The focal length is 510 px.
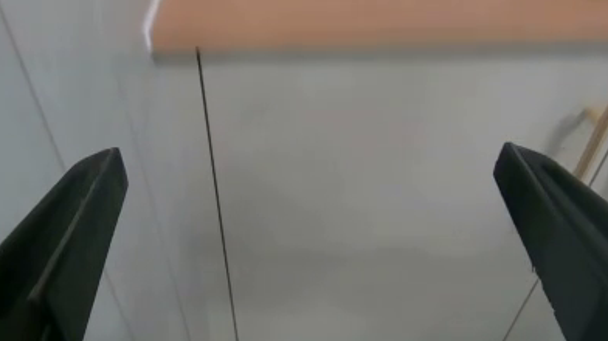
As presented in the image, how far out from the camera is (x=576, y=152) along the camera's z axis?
0.452 m

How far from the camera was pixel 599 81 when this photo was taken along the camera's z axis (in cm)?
40.2

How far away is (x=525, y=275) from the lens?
0.581 meters

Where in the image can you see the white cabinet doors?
(404, 210)

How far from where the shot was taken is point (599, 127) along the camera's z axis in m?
0.430

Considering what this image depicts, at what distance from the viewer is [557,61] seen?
0.387 m
